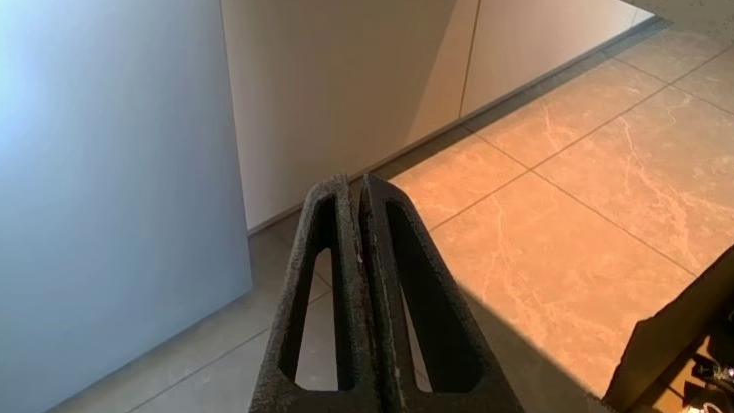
Along the camera's viewing axis, point (53, 296) is 926 mm out.
The camera is separated from point (61, 271) by 909 mm.
Looking at point (535, 149) and point (602, 365), what sits nearer the lens is point (602, 365).
Seen from the camera, point (652, 229) lies further off than point (195, 102) by about 523 mm.
Point (602, 365) and point (652, 229) are 382 mm apart.
Point (515, 201) lies at roughly 1485 mm from the camera.
